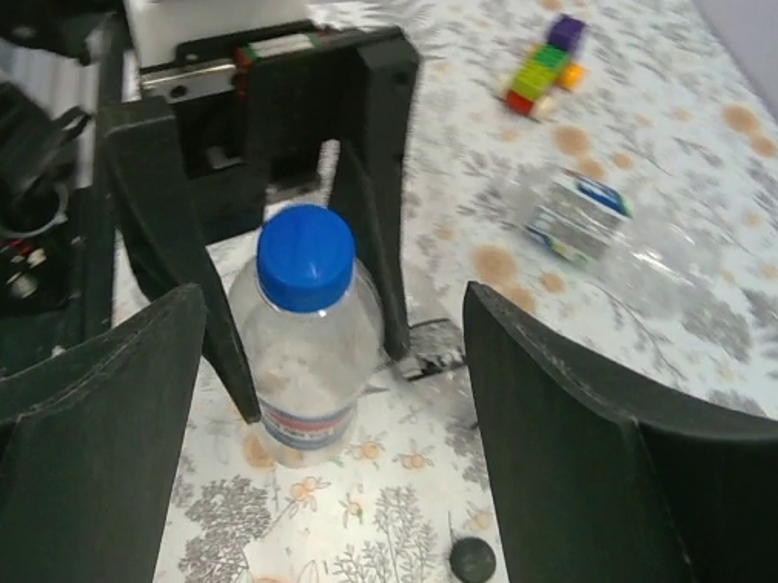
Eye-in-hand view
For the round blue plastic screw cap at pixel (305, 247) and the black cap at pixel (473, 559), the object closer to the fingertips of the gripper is the round blue plastic screw cap.
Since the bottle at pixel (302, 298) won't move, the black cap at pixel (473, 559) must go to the left in the image to meet it.
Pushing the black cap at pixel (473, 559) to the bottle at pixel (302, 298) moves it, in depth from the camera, closer
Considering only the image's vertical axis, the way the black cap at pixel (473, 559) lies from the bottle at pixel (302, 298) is down.
